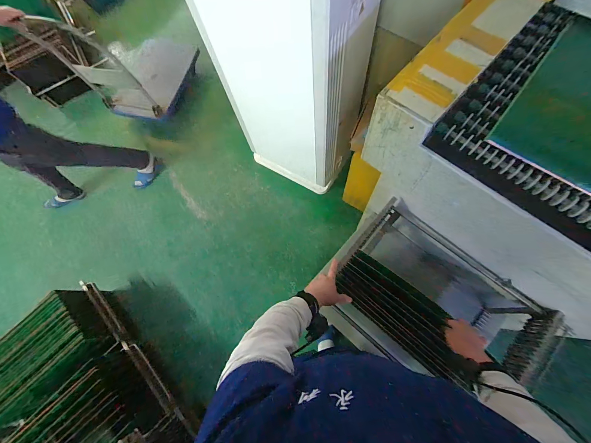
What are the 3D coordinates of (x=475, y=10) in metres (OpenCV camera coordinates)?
(0.465, -0.547, 0.664)

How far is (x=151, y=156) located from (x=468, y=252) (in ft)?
6.449

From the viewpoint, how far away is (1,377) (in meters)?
1.106

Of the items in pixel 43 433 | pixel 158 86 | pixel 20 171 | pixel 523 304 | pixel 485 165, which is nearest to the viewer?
pixel 485 165

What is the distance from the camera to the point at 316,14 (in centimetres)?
69.4

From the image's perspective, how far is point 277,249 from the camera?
166.0 cm

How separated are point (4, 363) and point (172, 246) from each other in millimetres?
861

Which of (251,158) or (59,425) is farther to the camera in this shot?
(251,158)

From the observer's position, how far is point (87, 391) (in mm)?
1144

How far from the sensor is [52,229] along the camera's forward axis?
1816mm

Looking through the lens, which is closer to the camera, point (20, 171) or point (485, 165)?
point (485, 165)

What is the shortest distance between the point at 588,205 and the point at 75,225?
2512mm

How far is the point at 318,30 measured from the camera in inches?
28.76

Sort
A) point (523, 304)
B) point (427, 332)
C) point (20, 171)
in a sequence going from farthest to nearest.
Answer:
point (20, 171), point (523, 304), point (427, 332)

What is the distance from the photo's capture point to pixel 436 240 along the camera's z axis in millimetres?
875

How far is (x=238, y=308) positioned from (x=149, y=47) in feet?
6.918

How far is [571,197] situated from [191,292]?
1717mm

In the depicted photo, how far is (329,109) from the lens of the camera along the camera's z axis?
3.356ft

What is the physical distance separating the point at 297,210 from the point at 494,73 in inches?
48.54

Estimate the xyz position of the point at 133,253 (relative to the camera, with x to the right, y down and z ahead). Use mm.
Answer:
(-1050, 211, 1660)

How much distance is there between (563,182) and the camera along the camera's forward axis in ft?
1.845

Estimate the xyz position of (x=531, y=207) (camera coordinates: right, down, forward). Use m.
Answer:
(0.562, -0.032, 0.611)

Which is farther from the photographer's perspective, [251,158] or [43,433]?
[251,158]
